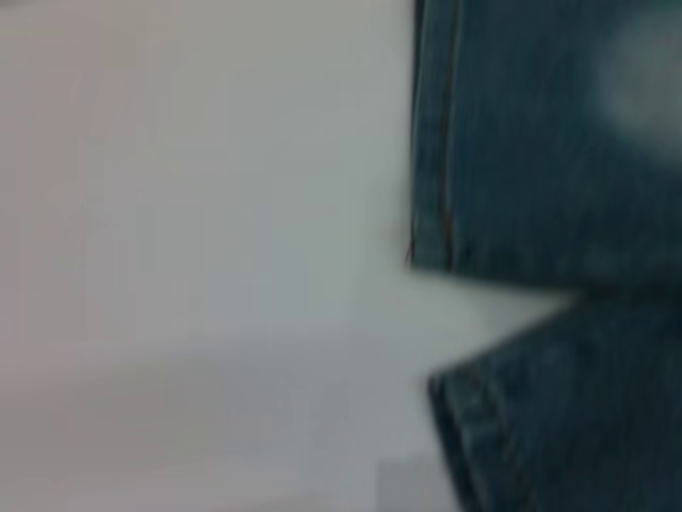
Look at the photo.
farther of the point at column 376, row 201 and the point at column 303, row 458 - the point at column 376, row 201
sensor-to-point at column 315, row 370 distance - 26.6 centimetres
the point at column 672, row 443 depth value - 22.4 centimetres
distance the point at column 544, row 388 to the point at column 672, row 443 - 4.5 centimetres
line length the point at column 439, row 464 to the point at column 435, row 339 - 4.8 centimetres
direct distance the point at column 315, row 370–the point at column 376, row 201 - 8.4 centimetres
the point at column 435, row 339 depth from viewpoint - 26.1 centimetres
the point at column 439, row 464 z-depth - 24.1 centimetres
